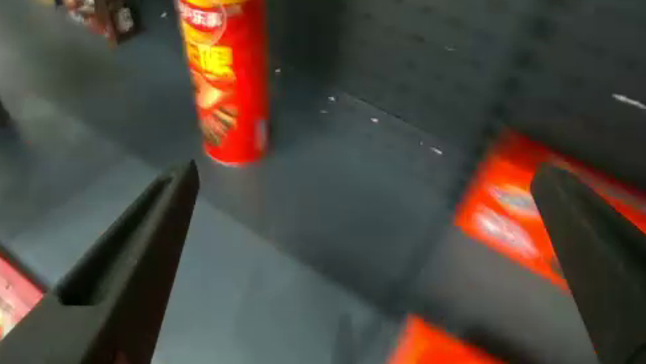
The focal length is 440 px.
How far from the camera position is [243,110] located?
1.328ft

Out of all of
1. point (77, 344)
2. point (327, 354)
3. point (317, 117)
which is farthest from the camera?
point (317, 117)

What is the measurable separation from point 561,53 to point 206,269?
1.106 feet

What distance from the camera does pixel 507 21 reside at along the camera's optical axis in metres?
0.330

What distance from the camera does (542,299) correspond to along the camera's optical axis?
0.381 m

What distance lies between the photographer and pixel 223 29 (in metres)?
0.338

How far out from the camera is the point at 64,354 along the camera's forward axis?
67 millimetres

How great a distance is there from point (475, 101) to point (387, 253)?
16.1 cm

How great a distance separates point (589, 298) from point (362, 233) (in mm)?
323

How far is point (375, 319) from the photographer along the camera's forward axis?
36.1 cm

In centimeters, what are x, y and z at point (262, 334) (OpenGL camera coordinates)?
(-4.8, -12.2, -34.8)

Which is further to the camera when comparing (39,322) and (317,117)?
(317,117)

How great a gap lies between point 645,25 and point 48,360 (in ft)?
1.195

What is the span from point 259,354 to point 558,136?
1.018 ft

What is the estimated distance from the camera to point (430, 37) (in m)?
0.373

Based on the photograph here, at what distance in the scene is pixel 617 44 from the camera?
0.301 metres

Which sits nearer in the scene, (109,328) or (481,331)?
(109,328)

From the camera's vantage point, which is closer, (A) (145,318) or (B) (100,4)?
(A) (145,318)

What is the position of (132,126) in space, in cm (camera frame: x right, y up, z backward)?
(-20.9, 6.0, -48.3)

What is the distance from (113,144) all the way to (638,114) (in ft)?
1.592

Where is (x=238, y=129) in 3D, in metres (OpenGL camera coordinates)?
(-0.080, 0.050, -0.419)

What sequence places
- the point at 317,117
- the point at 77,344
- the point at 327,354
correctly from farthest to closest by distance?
the point at 317,117
the point at 327,354
the point at 77,344

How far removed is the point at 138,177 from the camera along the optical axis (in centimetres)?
44.0
